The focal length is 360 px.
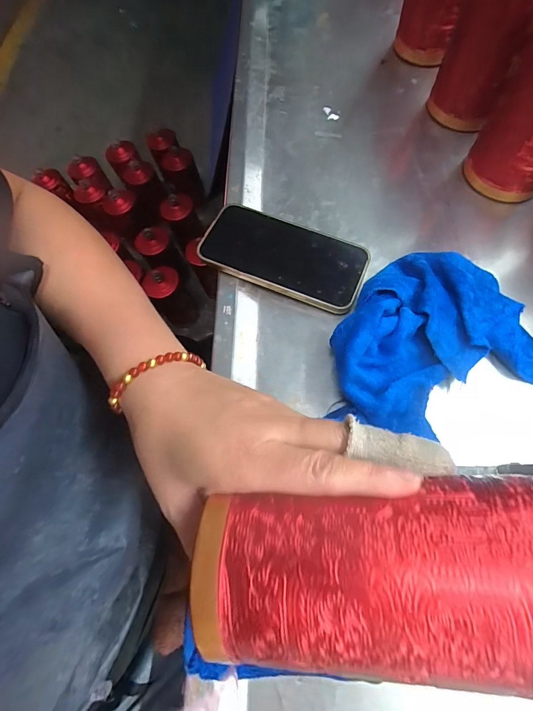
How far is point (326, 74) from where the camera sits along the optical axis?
46.6 cm

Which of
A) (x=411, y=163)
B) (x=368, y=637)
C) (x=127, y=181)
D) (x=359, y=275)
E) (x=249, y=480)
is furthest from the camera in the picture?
(x=127, y=181)

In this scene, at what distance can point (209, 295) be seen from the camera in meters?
0.940

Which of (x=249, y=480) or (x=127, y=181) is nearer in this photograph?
(x=249, y=480)

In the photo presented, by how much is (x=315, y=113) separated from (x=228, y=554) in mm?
491

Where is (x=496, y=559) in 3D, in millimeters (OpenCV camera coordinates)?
(90, 78, 142)

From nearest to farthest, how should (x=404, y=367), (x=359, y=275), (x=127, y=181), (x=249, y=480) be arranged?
(x=249, y=480), (x=404, y=367), (x=359, y=275), (x=127, y=181)

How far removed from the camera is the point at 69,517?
21.5 cm

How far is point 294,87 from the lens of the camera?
45.9cm

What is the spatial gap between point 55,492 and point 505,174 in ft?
1.532

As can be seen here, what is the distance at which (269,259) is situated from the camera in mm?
348

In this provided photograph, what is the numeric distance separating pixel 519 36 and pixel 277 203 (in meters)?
0.287

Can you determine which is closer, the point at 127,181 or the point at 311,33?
the point at 311,33

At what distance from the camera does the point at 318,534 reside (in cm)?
16.4

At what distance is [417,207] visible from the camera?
0.377m

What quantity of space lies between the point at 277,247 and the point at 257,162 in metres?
0.128

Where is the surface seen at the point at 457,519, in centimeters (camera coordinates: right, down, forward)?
(8.1, 6.9, 15.5)

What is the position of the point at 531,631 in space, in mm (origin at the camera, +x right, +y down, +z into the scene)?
(95, 98, 132)

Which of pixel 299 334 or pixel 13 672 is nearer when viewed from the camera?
pixel 13 672

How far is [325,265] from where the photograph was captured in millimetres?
342

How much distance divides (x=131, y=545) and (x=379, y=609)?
14.1cm

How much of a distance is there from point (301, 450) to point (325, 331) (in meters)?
0.168

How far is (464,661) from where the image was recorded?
0.139 meters
